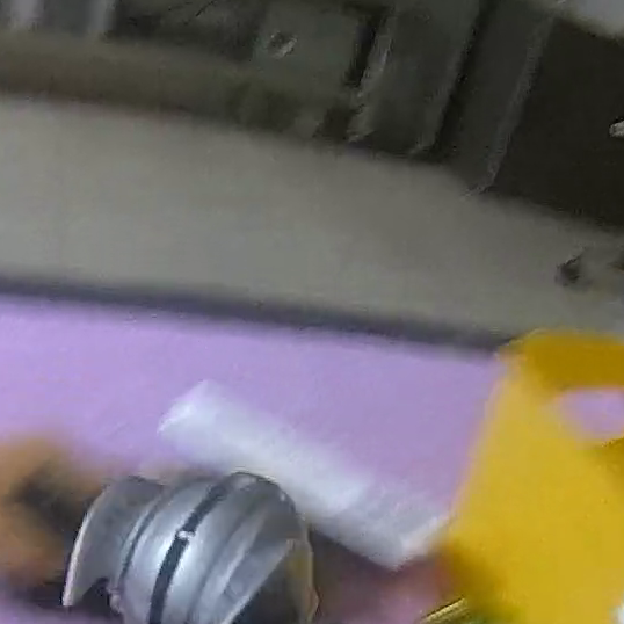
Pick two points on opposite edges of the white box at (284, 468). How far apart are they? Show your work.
True size ≈ 12.6 cm
Opposite edges: (170, 408), (434, 547)
Apparent size = √((434 - 170)² + (547 - 408)²) = 298 px
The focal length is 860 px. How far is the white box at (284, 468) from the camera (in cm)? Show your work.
Distance from the camera = focal length · true size / apparent size = 860 · 12.6 / 298 = 36.4 cm
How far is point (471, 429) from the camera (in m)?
0.533
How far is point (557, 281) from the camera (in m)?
2.005
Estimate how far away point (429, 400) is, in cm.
54.8
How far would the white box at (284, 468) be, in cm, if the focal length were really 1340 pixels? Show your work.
Distance from the camera = focal length · true size / apparent size = 1340 · 12.6 / 298 = 56.7 cm
